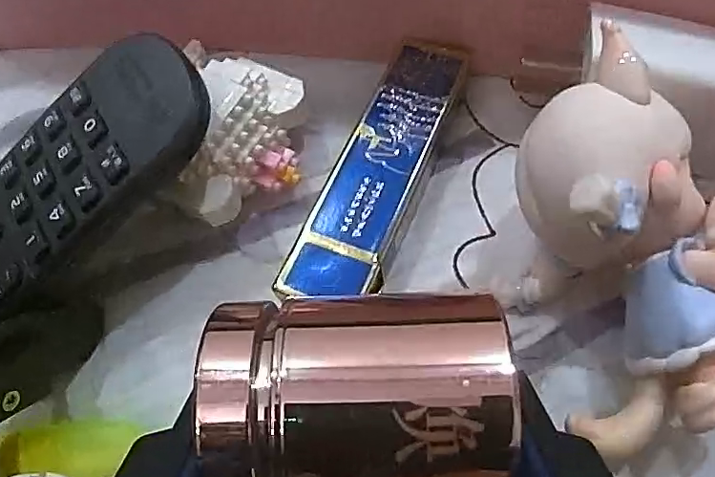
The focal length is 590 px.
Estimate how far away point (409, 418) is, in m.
0.087
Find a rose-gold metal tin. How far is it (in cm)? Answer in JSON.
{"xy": [382, 414], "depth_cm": 8.8}
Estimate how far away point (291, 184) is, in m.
0.152
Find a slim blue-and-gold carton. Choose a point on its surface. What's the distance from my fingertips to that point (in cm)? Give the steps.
Where the fingertips would meet: pixel (365, 399), depth ~ 12.9 cm
Slim blue-and-gold carton: pixel (372, 175), depth ~ 13.8 cm
Ahead = object depth - fingertip depth = 13.8 - 12.9 = 0.9 cm
Right of the fingertips ~ 0.2 cm
Down from the fingertips ~ -5.1 cm
Straight-line distance = sqrt(ahead**2 + right**2 + down**2) = sqrt(0.9**2 + 0.2**2 + (-5.1)**2) = 5.2 cm
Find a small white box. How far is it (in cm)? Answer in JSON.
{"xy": [687, 98], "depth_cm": 11.8}
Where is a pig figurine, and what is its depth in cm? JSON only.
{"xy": [620, 204], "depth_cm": 8.3}
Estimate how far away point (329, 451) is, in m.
0.087
